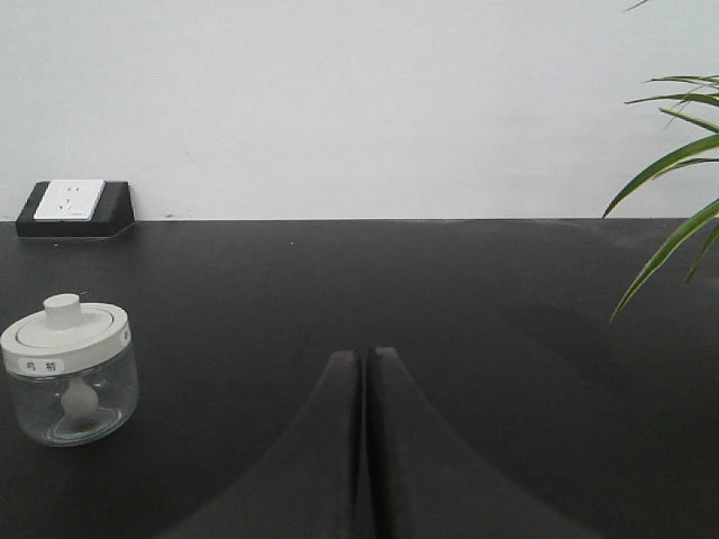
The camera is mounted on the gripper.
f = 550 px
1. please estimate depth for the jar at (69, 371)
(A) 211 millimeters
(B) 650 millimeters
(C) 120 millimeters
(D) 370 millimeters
D
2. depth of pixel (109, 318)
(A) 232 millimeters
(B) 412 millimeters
B
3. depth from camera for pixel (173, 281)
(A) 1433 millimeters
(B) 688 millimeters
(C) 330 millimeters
B
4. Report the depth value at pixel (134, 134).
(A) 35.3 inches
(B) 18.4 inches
A
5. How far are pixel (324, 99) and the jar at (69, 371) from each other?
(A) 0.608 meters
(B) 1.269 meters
A
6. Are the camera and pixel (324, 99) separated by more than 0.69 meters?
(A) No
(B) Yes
B
